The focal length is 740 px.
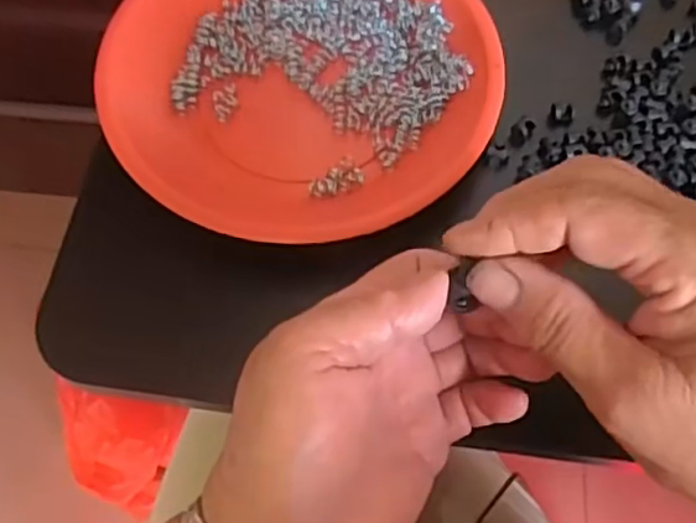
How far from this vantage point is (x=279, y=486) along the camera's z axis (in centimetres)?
21.6

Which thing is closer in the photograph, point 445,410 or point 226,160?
point 445,410

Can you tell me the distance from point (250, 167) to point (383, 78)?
3.31 inches

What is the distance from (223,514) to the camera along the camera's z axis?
8.54 inches

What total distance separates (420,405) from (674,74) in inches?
9.30

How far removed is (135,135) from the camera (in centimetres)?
35.2

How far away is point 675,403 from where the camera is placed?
0.204 metres

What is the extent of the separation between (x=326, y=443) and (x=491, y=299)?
6.8 cm

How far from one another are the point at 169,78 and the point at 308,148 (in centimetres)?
8.2

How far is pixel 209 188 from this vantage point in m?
0.349

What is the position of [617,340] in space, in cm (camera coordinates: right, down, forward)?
(7.8, 2.3, 21.5)

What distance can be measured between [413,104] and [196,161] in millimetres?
112

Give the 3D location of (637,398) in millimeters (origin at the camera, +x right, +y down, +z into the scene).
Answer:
(80, 38, 208)

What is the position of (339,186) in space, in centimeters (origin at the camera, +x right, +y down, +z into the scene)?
(-0.4, -3.6, 35.9)

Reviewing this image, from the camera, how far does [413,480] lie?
0.262 metres

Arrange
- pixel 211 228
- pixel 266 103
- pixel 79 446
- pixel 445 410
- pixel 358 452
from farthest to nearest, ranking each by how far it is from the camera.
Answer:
pixel 79 446, pixel 266 103, pixel 211 228, pixel 445 410, pixel 358 452

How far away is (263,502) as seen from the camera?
8.44 inches

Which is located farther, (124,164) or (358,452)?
(124,164)

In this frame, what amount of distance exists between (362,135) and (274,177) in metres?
0.049

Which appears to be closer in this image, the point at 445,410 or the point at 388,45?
the point at 445,410

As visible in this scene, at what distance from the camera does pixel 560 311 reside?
22.3 cm

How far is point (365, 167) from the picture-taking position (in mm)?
364

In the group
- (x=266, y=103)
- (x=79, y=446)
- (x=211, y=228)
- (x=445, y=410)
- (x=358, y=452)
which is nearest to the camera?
(x=358, y=452)
